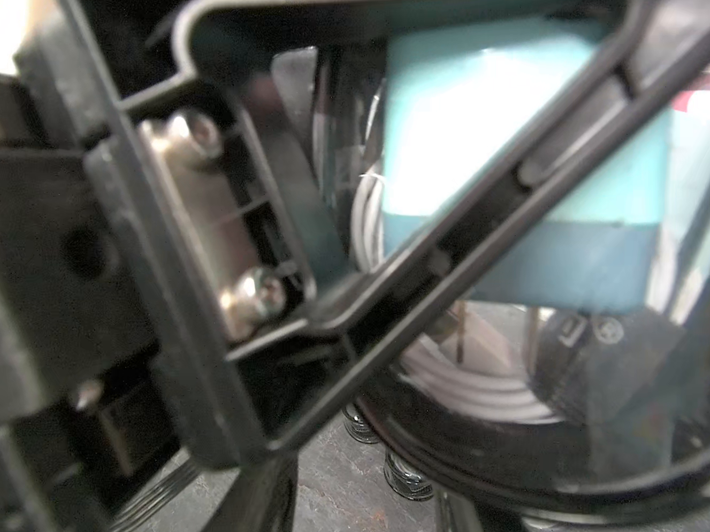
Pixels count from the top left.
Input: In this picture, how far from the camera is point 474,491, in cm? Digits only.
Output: 6.6
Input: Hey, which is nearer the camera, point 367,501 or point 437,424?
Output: point 437,424
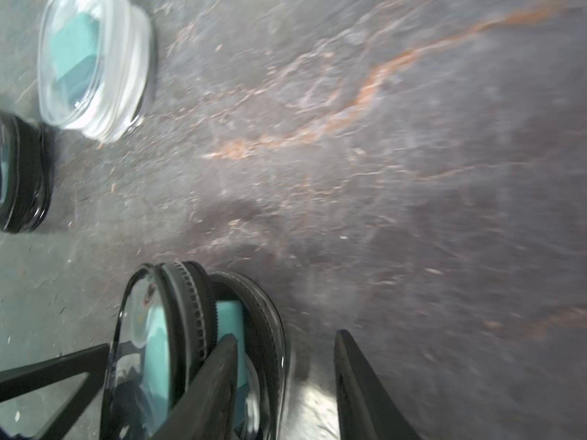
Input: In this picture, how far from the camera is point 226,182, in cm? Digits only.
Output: 14.0
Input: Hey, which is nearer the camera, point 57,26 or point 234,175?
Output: point 234,175
